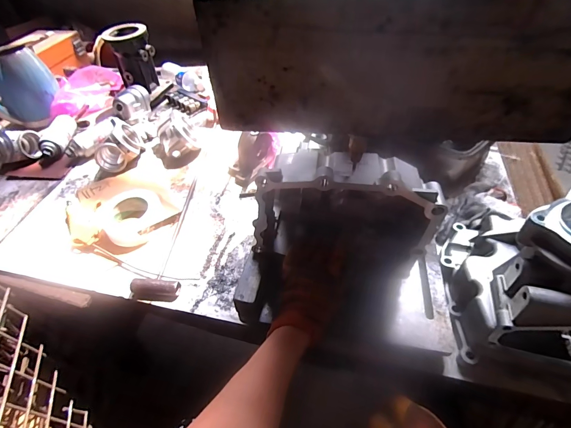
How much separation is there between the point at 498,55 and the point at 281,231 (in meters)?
0.372

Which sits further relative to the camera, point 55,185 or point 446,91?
point 55,185

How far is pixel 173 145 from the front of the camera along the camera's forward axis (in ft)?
2.609

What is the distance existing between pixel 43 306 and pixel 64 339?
0.109m

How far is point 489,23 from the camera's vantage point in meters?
0.214

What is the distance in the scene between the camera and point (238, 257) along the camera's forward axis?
614 mm

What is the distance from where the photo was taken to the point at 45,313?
0.635 metres

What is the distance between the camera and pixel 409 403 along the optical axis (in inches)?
17.79

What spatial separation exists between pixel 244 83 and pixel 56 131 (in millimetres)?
881

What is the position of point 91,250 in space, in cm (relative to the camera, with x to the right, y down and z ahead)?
(-38.2, 7.2, 61.7)

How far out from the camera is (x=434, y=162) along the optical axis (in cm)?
66.4

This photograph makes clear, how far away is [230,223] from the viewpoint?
0.669 m

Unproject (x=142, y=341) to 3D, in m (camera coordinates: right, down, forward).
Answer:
(-0.426, 0.377, 0.946)

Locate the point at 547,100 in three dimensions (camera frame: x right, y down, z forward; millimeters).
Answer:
(180, -78, 251)

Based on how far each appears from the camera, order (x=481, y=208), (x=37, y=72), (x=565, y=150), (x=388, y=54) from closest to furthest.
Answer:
(x=388, y=54), (x=481, y=208), (x=37, y=72), (x=565, y=150)

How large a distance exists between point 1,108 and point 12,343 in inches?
30.58

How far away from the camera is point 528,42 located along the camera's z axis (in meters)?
0.222

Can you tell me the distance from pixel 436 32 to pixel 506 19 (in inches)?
1.45

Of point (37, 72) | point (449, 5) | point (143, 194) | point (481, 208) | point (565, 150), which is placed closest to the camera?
point (449, 5)

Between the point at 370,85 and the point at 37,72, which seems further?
the point at 37,72

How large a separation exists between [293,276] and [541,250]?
0.945 feet

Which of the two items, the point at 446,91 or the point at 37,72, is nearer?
the point at 446,91

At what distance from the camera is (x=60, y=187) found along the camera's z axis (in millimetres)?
760
